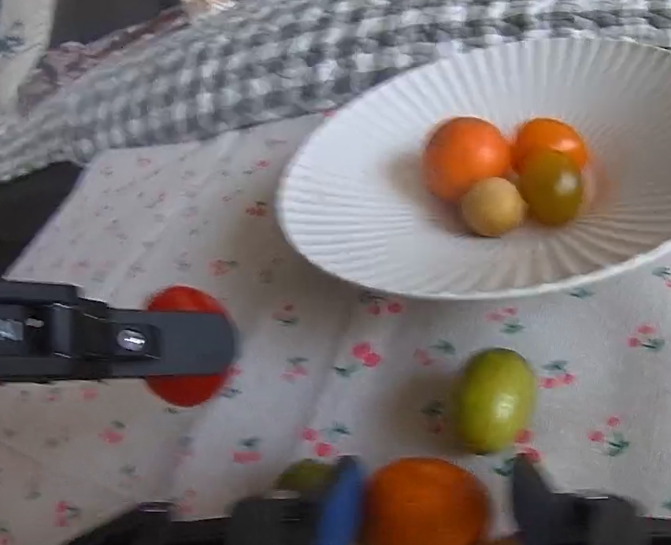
What is the distance between the camera and the orange mandarin at x=427, y=517?
A: 123 mm B: 58 mm C: 13 mm D: 27 mm
A
Compute the depth of the green fruit at x=495, y=400 in camera coordinates.
A: 171 mm B: 56 mm C: 97 mm
A
Calculate the distance from the green fruit at x=495, y=400 to point x=430, y=165.
A: 236 mm B: 128 mm C: 434 mm
B
Who is nearer to the camera, point x=11, y=129 or point x=299, y=123?
A: point x=11, y=129 B: point x=299, y=123
B
Is point x=60, y=13 farther from the camera than point x=109, y=371, or is it the other way around?
A: point x=60, y=13 B: point x=109, y=371
A
Tell me the distance from the viewpoint to point x=430, y=165.
A: 264 mm B: 467 mm
A
Tell me how far into the scene point x=551, y=390 sits, measured from the camera.
A: 187 mm B: 93 mm
A
